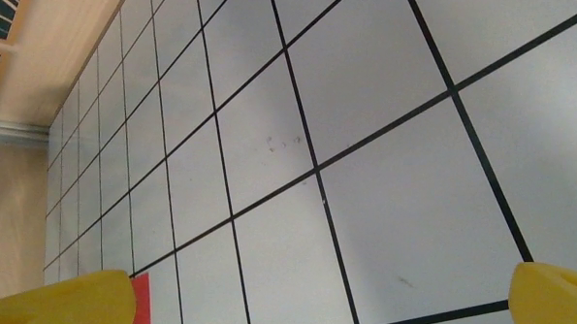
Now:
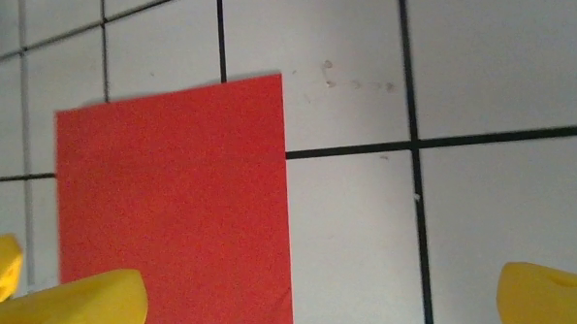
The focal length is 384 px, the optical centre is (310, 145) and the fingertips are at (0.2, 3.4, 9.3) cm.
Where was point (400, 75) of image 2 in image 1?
[302, 130]
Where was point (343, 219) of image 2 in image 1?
[291, 233]
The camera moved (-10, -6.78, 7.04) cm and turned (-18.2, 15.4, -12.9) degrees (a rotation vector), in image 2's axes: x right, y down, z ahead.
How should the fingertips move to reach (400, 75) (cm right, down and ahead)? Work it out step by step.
Match in image 1: (302, 130)
Lens distortion: small
Corrected for the turn = (302, 130) rotated by (18.2, -15.4, 12.9) degrees = (210, -16)
Shift in x = 210 - 400 = -190 px
Pixels from centre = 210 - 310 = -100 px
Depth = (focal length * move right - pixels from centre * move ahead) / shift = (384 * (-10) - (-100) * 7.04) / (-190) = (-3840 - (-704)) / (-190) = -3136 / (-190) = 16.5 cm
Right of the camera = (x - centre x) * depth / focal length = (400 - 310) * 16.5 / 384 = 3.9 cm
Down from the camera = (y - centre y) * depth / focal length = (75 - 145) * 16.5 / 384 = -3.0 cm
Offset = (right, down, depth) - fingertips = (3.9, -3.0, 16.5) - (0.2, 3.4, 9.3) = (3.7, -6.4, 7.2) cm
Would closing now pinch that exact spot? no
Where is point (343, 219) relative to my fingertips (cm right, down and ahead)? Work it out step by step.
Match in image 1: (291, 233)
Lens distortion: small
Corrected for the turn = (291, 233) rotated by (18.2, -15.4, 12.9) degrees = (179, 92)
Shift in x = 179 - 343 = -164 px
Pixels from centre = 179 - 310 = -131 px
Depth = (focal length * move right - pixels from centre * move ahead) / shift = (384 * (-10) - (-131) * 7.04) / (-164) = (-3840 - (-922.24)) / (-164) = -2917.76 / (-164) = 17.8 cm
Right of the camera = (x - centre x) * depth / focal length = (343 - 310) * 17.8 / 384 = 1.5 cm
Down from the camera = (y - centre y) * depth / focal length = (219 - 145) * 17.8 / 384 = 3.4 cm
Offset = (right, down, depth) - fingertips = (1.5, 3.4, 17.8) - (0.2, 3.4, 9.3) = (1.3, 0.0, 8.5) cm
Would closing now pinch that exact spot? no
